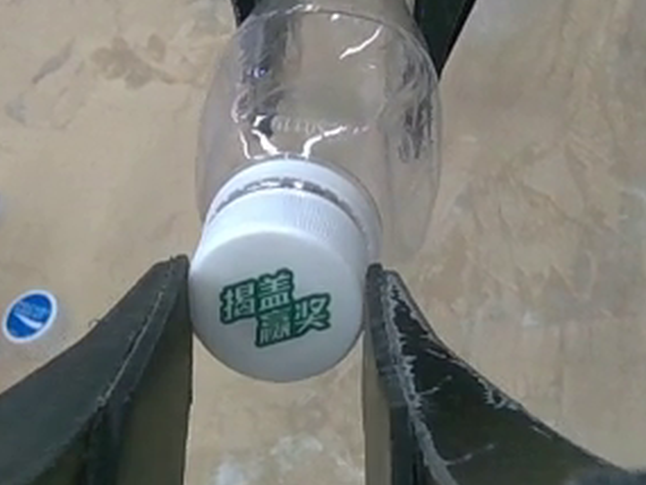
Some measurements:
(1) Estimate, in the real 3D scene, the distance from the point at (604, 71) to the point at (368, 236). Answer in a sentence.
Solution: The actual distance between the point at (604, 71) and the point at (368, 236) is close to 33.9cm.
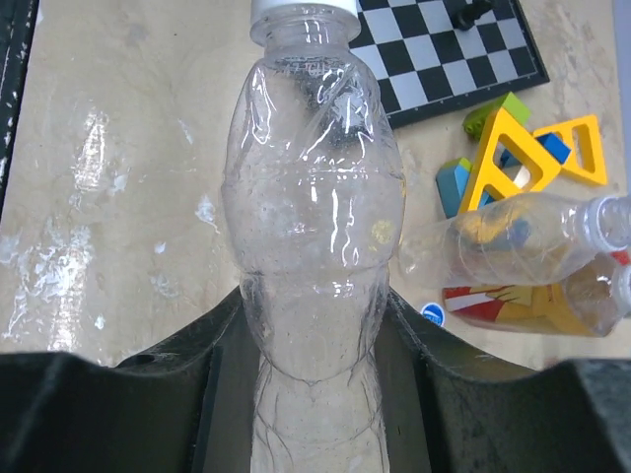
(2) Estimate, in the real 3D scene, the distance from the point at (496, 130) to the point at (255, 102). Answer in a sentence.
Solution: The actual distance between the point at (496, 130) and the point at (255, 102) is close to 34.2cm.
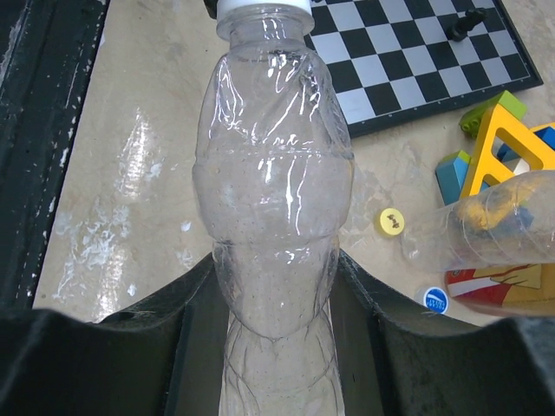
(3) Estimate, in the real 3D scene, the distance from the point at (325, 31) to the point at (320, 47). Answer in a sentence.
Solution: The actual distance between the point at (325, 31) and the point at (320, 47) is close to 2.2cm.
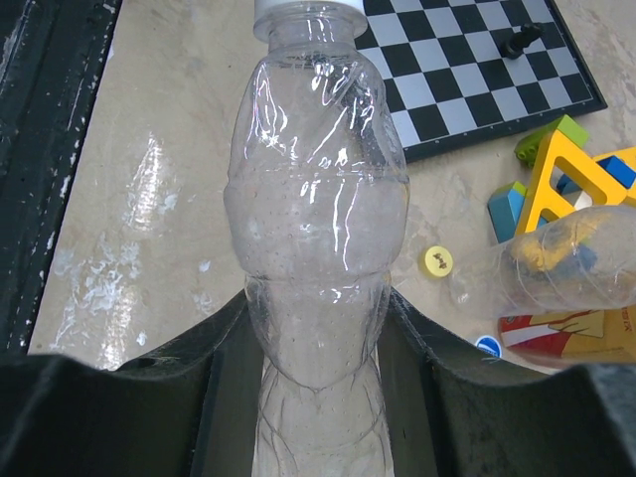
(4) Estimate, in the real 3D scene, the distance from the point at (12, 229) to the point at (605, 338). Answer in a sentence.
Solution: The actual distance between the point at (12, 229) and the point at (605, 338) is close to 42.8cm.
